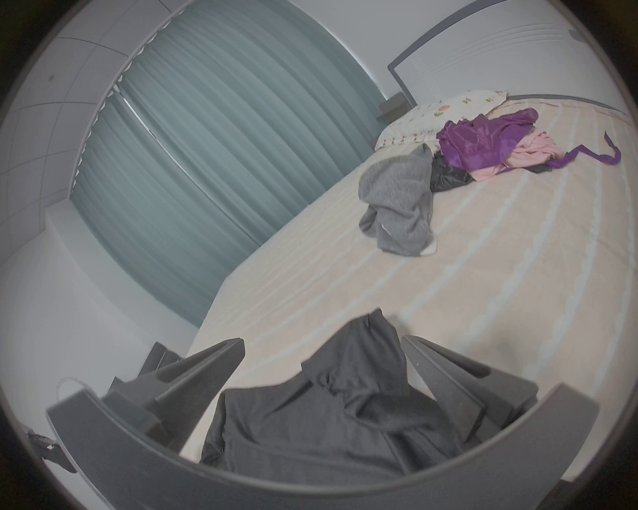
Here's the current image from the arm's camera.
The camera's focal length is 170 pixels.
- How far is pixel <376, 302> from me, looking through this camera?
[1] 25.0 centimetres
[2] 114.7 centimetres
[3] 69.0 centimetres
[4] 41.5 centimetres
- 1
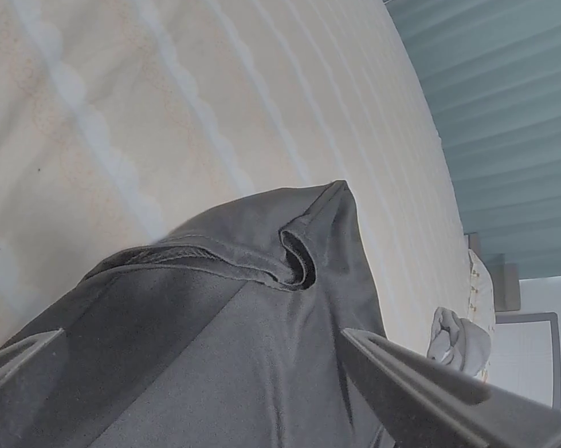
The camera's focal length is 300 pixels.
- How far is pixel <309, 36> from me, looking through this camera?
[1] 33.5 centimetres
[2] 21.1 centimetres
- 1
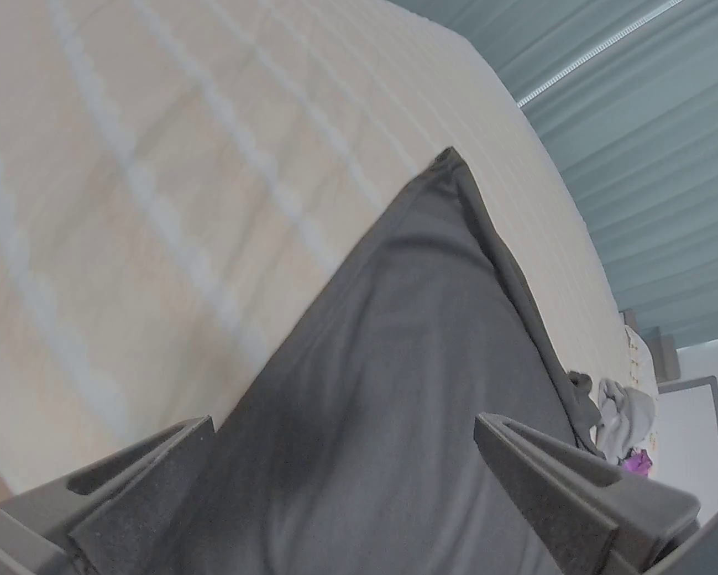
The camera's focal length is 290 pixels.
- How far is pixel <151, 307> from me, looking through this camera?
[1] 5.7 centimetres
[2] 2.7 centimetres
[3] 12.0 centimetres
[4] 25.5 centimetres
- 3
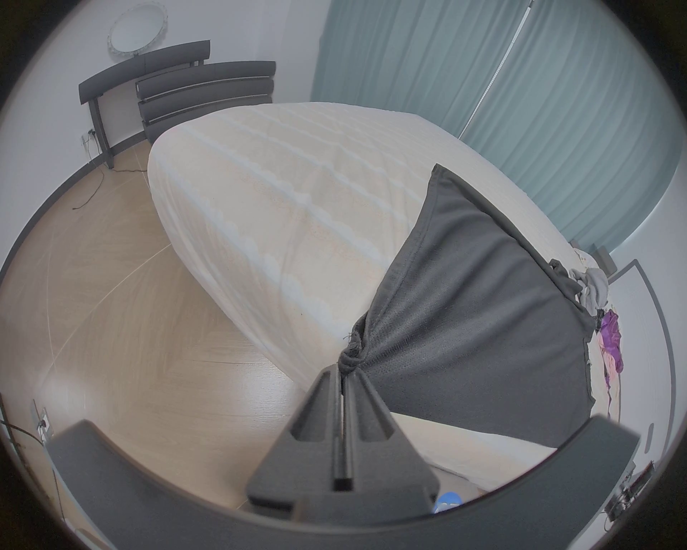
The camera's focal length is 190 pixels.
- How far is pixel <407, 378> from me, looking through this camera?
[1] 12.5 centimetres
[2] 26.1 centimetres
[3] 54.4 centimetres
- 1
